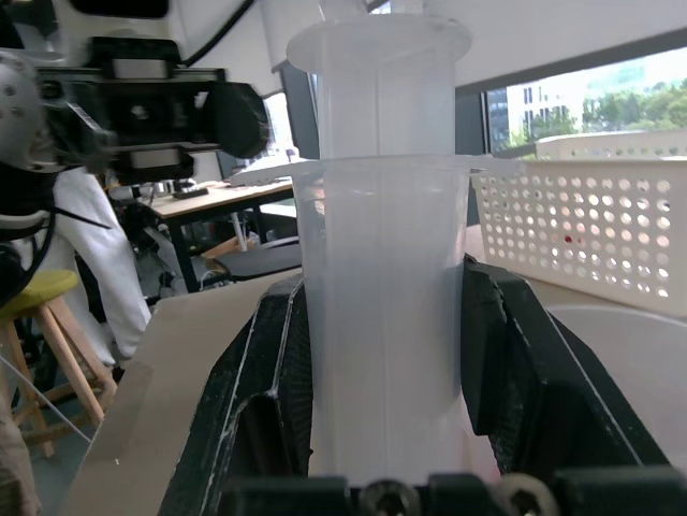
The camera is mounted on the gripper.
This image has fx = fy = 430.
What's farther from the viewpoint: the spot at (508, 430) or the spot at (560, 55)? spot at (560, 55)
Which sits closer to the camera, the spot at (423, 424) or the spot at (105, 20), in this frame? spot at (423, 424)
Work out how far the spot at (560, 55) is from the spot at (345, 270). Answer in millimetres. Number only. 867
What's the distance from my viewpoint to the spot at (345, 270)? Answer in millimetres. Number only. 82
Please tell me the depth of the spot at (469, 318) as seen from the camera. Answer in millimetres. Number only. 80
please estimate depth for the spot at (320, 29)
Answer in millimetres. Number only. 81
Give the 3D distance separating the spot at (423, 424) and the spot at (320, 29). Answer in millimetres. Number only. 82
